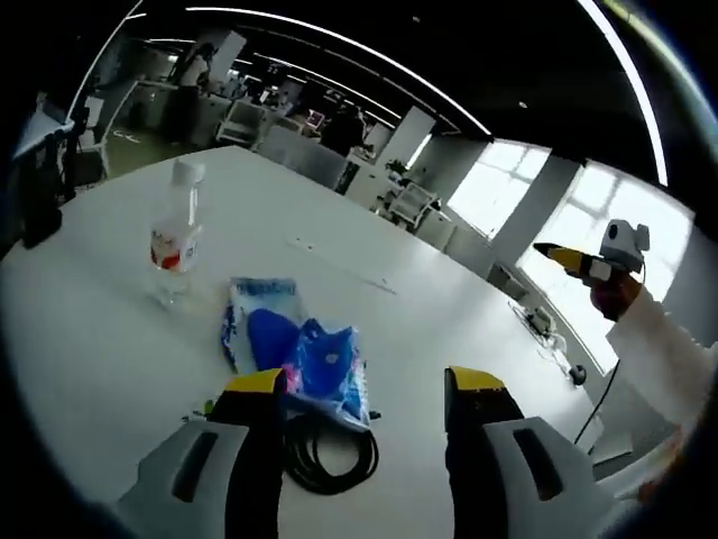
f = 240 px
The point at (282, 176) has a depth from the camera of 823 mm.
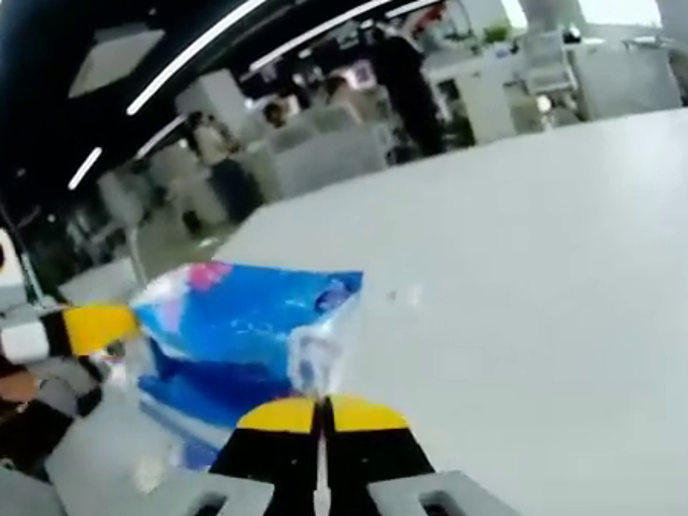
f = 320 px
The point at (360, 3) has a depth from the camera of 4010 mm.
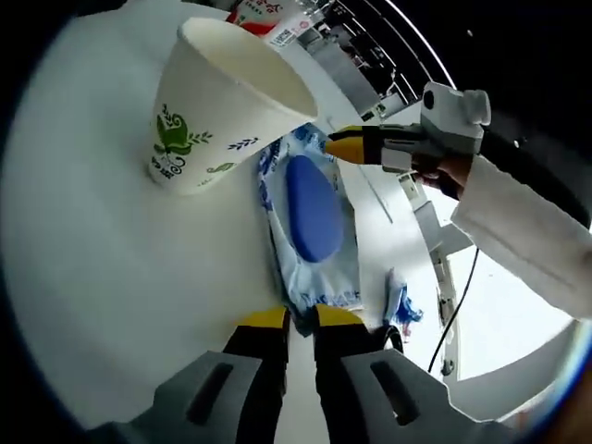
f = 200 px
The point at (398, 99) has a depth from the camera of 4430 mm.
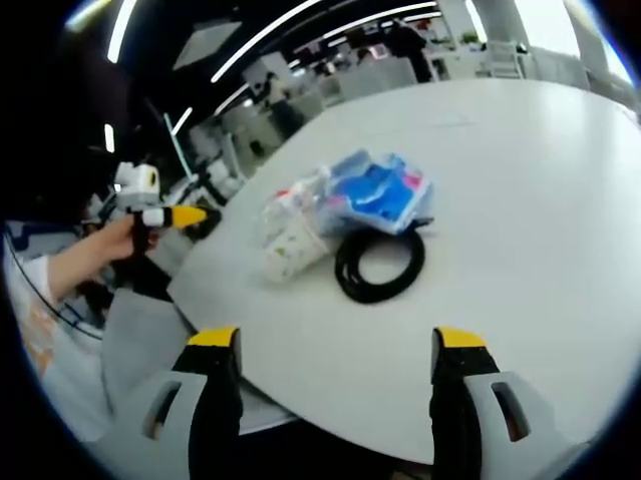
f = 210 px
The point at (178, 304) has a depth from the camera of 407 mm.
